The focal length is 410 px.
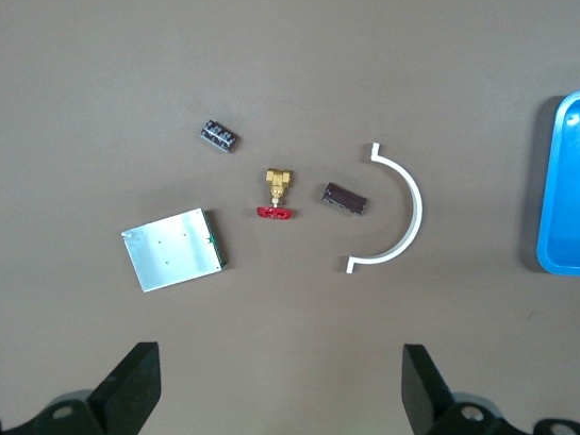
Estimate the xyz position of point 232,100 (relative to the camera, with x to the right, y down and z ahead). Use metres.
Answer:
(-0.086, -0.175, 0.618)

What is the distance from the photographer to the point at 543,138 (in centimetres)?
58.8

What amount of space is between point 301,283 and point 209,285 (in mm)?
149

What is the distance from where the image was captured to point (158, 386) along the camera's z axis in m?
0.156

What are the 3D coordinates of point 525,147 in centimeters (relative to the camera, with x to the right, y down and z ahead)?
(34.8, -10.4, 59.2)

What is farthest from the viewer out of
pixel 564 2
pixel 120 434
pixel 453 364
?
pixel 453 364

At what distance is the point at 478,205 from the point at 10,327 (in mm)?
788

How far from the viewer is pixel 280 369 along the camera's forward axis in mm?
682

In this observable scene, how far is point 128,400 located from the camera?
0.419ft

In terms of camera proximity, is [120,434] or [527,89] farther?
[527,89]

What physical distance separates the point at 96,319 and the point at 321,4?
610 mm

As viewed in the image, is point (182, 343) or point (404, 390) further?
point (182, 343)

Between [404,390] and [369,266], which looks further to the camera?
[369,266]

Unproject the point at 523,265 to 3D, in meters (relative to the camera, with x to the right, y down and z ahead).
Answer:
(0.360, 0.074, 0.621)

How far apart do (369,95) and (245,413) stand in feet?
1.818

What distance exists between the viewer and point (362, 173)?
619 millimetres

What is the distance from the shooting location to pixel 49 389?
28.45 inches

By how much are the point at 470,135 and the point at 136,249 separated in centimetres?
52.7

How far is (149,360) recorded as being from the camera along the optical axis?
0.145 m

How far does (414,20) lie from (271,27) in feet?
0.675

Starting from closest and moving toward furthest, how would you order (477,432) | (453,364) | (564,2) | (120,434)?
(477,432) → (120,434) → (564,2) → (453,364)

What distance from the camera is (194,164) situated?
0.639m

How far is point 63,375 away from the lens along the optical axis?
2.350 feet
